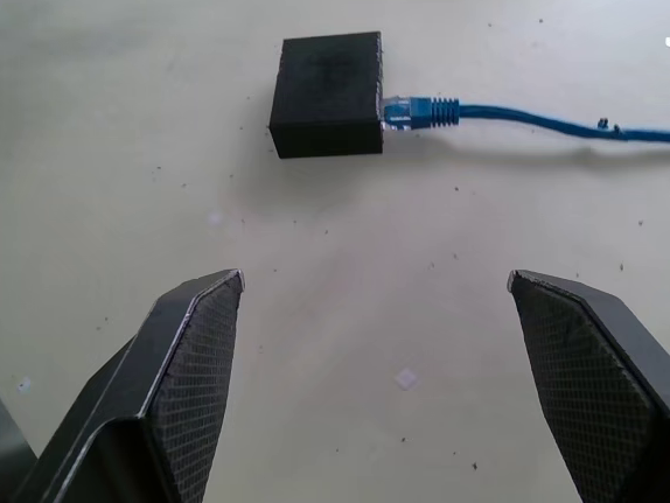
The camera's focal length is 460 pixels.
depth reading for the box at (329,93): 19.4 centimeters.
the plug at (414,109) vs the spot at (599,476) farther: The plug at (414,109).
farther one between the spot at (313,78) and the spot at (451,252): The spot at (313,78).
the spot at (491,27) camera depth: 22.7 centimeters.
the spot at (397,316) distance from viewpoint: 15.4 centimeters.
